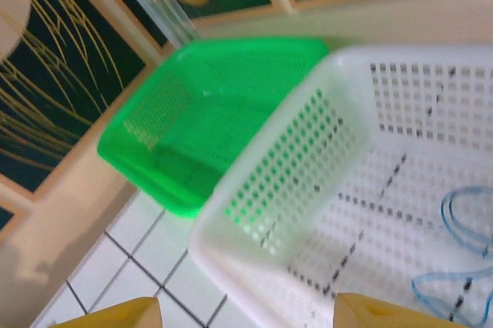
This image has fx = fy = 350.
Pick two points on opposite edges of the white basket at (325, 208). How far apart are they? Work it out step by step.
True size ≈ 22.3 cm
Edges: (291, 92), (473, 269)
Apparent size = √((473 − 291)² + (269 − 92)²) = 254 px
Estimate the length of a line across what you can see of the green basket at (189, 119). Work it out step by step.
True size ≈ 26.1 cm
Edges: (138, 186), (259, 38)
Apparent size = √((259 − 138)² + (186 − 38)²) = 191 px
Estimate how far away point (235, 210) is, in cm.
33.7
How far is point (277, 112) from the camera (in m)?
0.352
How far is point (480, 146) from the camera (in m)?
0.313
